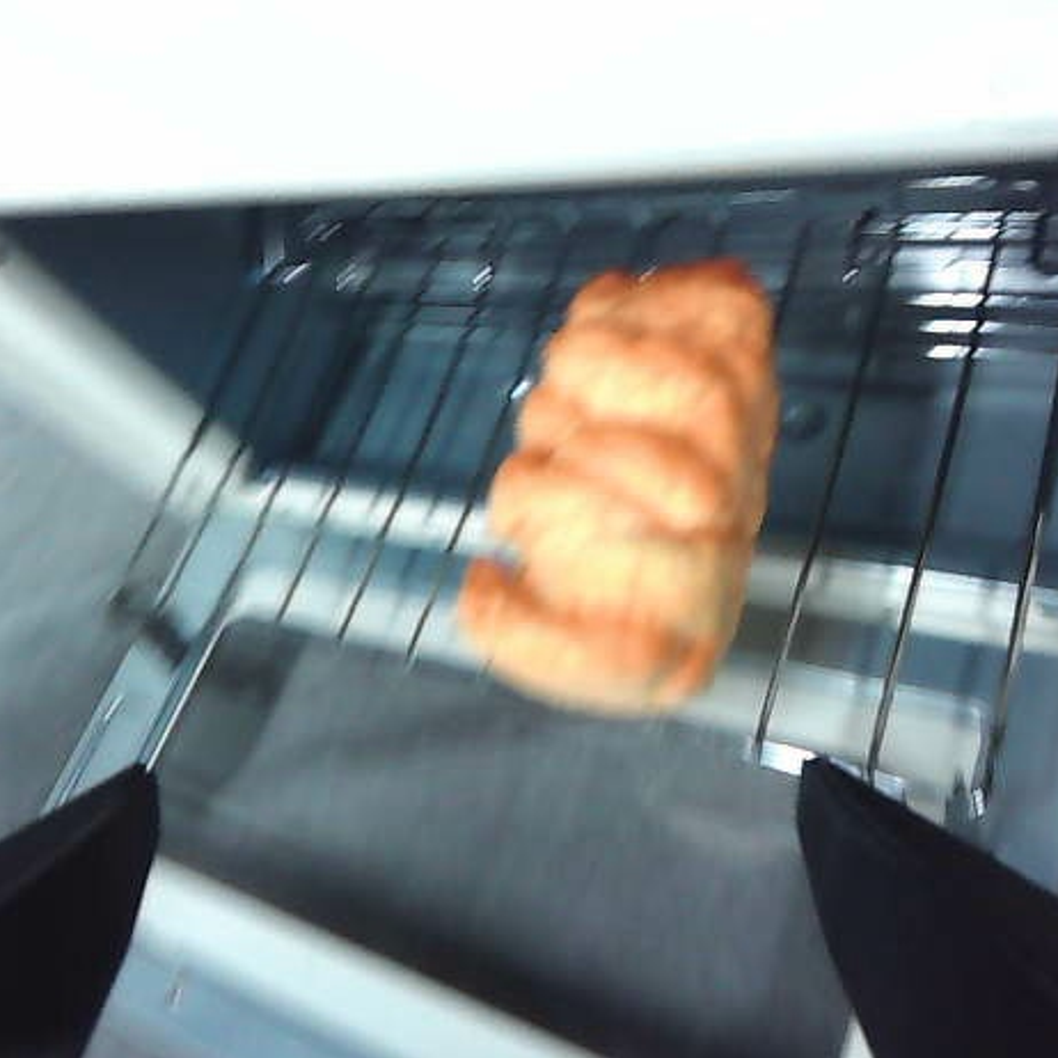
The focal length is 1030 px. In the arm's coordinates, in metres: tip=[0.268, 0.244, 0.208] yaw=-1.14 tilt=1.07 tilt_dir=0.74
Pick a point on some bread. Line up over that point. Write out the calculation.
Bread: pixel (630, 495)
Going straight down, the gripper lands at: (832, 1050)
Error right in the image ≈ 0.004 m
Error up in the image ≈ 0.082 m
Image right, in the arm's axes = (cos(yaw), sin(yaw)) = (cos(-1.14), sin(-1.14)) = (0.418, -0.909)
Image up, in the arm's axes = (-sin(yaw), cos(yaw)) = (0.909, 0.418)
Move = error right · image right + error up · image up = 0.004 · (0.418, -0.909) + 0.082 · (0.909, 0.418) = (0.076, 0.031) m
New position = tip + move = (0.268, 0.244) + (0.076, 0.031) = (0.344, 0.275) m
Length of the move = √(0.076² + 0.031²) = 0.082 m
Already lined up (within 0.02 m)? 0.082 ≥ 0.02, so no
